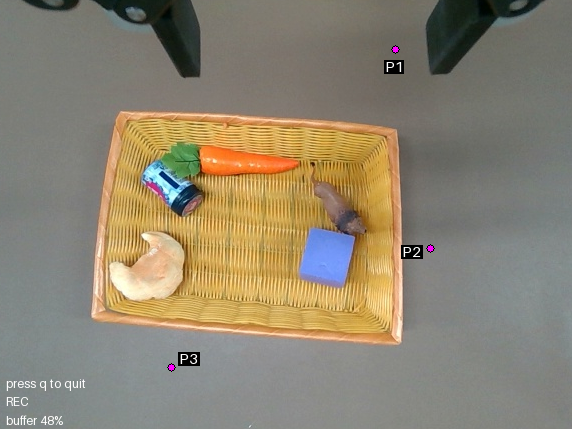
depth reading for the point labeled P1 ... 0.605 m.
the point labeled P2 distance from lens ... 0.555 m.
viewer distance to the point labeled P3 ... 0.535 m.
